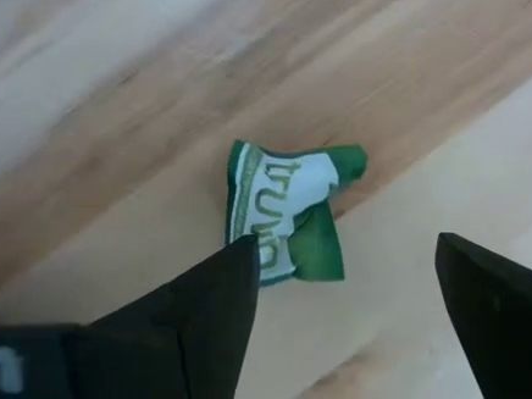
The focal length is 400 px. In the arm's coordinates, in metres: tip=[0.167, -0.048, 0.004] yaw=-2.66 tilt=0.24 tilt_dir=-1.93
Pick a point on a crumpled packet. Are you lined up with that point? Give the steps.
Crumpled packet: at (287, 210)
Where the gripper would land: (333, 226)
Gap right in the picture ≈ -0.016 m
Gap up in the picture ≈ 0.007 m
Picture right, in the arm's axes = (cos(yaw), sin(yaw)) = (cos(-2.66), sin(-2.66)) = (-0.886, -0.463)
Picture up, in the arm's axes = (-sin(yaw), cos(yaw)) = (0.463, -0.886)
Move = gap right × picture right + gap up × picture up = -0.016 × (-0.886, -0.463) + 0.007 × (0.463, -0.886) = (0.017, 0.001) m
New position = tip + move = (0.167, -0.048) + (0.017, 0.001) = (0.184, -0.047) m
Length of the move = √(0.017² + 0.001²) = 0.017 m
Lined up (within 0.02 m)? 0.017 < 0.02, so yes
